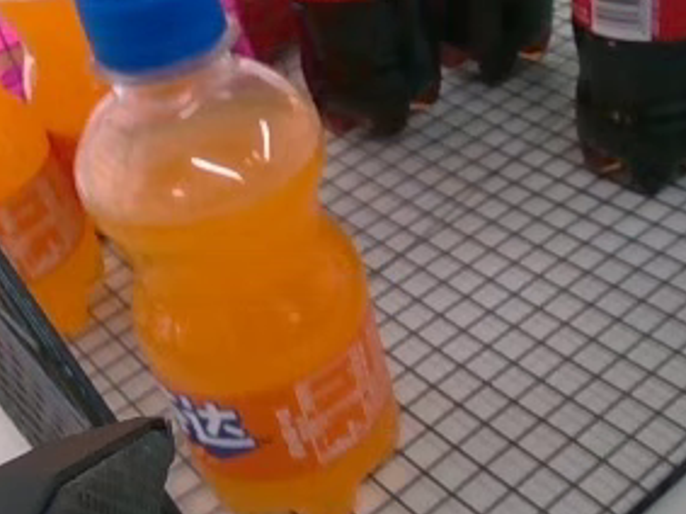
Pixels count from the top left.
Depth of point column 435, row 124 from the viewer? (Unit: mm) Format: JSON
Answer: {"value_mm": 429}
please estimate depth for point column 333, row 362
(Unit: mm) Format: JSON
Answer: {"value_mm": 238}
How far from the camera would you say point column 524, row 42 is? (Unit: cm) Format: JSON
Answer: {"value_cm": 44.2}
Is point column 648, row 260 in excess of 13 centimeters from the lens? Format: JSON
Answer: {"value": true}
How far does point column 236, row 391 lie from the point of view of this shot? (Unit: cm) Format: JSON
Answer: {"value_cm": 23.2}
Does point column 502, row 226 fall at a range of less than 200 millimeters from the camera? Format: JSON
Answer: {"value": false}
